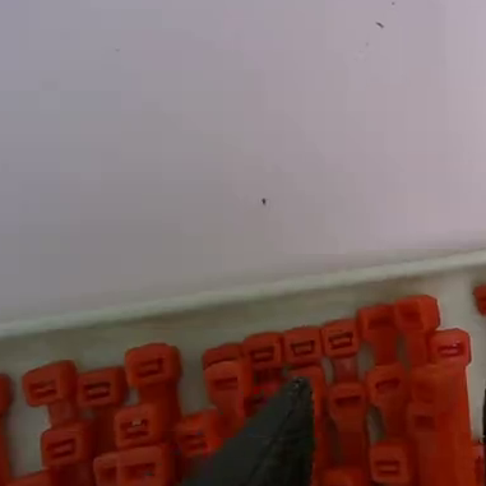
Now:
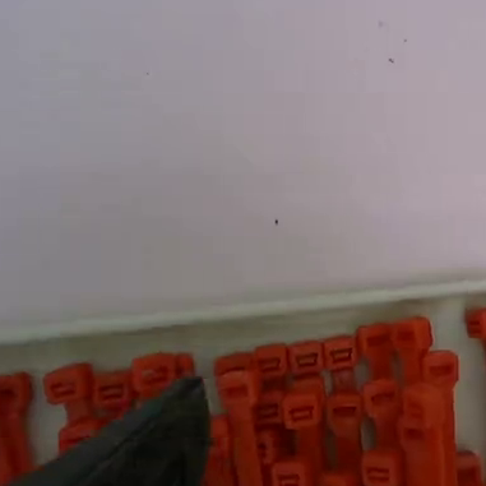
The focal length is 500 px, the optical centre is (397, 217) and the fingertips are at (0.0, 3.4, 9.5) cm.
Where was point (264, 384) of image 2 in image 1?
[257, 375]
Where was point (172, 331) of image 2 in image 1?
[157, 321]
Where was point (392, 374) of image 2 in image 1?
[397, 357]
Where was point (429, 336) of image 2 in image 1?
[436, 315]
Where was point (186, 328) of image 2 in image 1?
[172, 318]
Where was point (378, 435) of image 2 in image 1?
[385, 425]
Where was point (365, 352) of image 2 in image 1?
[366, 335]
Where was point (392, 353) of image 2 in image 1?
[396, 335]
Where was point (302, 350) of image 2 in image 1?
[298, 337]
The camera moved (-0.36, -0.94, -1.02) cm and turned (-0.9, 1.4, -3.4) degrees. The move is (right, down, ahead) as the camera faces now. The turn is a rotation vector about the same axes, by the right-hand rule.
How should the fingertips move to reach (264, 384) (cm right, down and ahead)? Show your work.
Same point in image 1: (257, 375)
Lens distortion: small
Corrected for the turn = (257, 375) rotated by (0.9, -1.4, 3.4) degrees = (235, 359)
Disparity in x = 235 − 264 = -29 px
Pixels from centre = 235 − 397 = -162 px
Depth = (focal length × move right − pixels from centre × move ahead) / disparity = (500 × (-0.36) − (-162) × (-1.02)) / (-29) = (-180 − 165.24) / (-29) = -345.24 / (-29) = 11.9 cm
Right of the camera = (x − centre x) × depth / focal length = (264 − 397) × 11.9 / 500 = -3.2 cm
Down from the camera = (y − centre y) × depth / focal length = (384 − 217) × 11.9 / 500 = 4.0 cm
From the fingertips = (right, down, depth) − fingertips = (-3.2, 4.0, 11.9) − (0.0, 3.4, 9.5) = (-3.2, 0.6, 2.4) cm
Is that point where the fingertips would close? no
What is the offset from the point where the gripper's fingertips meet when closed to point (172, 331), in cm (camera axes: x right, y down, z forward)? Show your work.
Same point in image 1: (157, 321)
Lens distortion: small
Corrected for the turn = (157, 321) rotated by (0.9, -1.4, 3.4) degrees = (137, 299)
Disparity in x = 137 − 172 = -35 px
Pixels from centre = 137 − 397 = -260 px
Depth = (focal length × move right − pixels from centre × move ahead) / disparity = (500 × (-0.36) − (-260) × (-1.02)) / (-35) = (-180 − 265.2) / (-35) = -445.2 / (-35) = 12.7 cm
Right of the camera = (x − centre x) × depth / focal length = (172 − 397) × 12.7 / 500 = -5.7 cm
Down from the camera = (y − centre y) × depth / focal length = (331 − 217) × 12.7 / 500 = 2.9 cm
From the fingertips = (right, down, depth) − fingertips = (-5.7, 2.9, 12.7) − (0.0, 3.4, 9.5) = (-5.7, -0.5, 3.2) cm
Is that point where the fingertips would close? no
